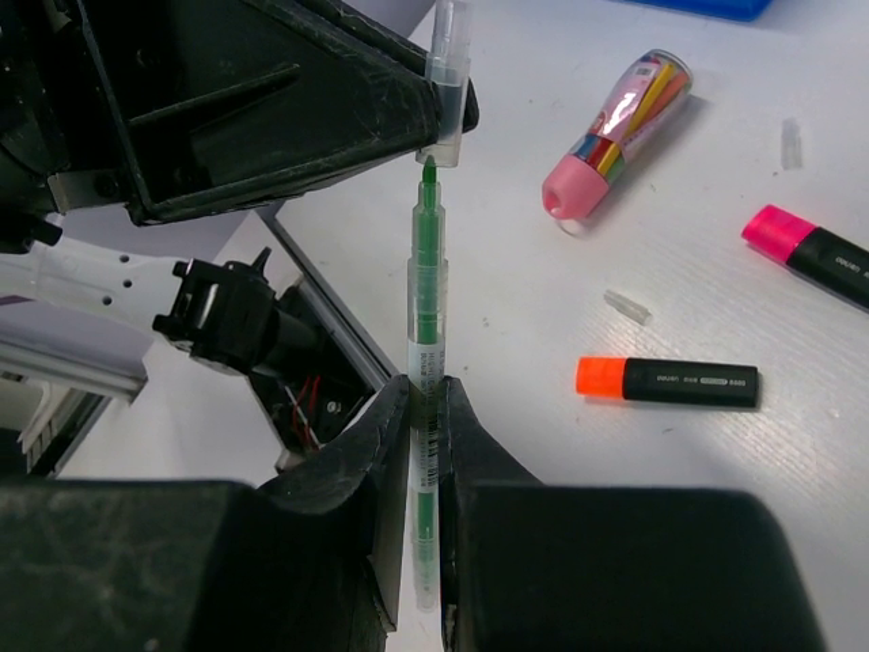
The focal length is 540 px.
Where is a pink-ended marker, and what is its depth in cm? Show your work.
Location: (814, 251)
Edges: (803, 274), (826, 230)
Apparent size = sqrt((826 - 803)^2 + (274 - 230)^2) = 50 px
Real size ≈ 2.7 cm
Depth = focal length * real size / apparent size = 540 * 2.7 / 50 = 29.2 cm
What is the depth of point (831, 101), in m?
0.334
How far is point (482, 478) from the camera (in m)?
0.078
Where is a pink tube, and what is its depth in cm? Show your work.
Location: (619, 129)
Edges: (556, 218), (676, 57)
Apparent size = sqrt((676 - 556)^2 + (218 - 57)^2) = 201 px
Real size ≈ 13.6 cm
Depth = focal length * real size / apparent size = 540 * 13.6 / 201 = 36.5 cm
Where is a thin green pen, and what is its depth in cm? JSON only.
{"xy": [429, 292], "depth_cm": 13.1}
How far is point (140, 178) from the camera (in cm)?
13.4
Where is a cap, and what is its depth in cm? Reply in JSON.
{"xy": [448, 82], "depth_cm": 11.4}
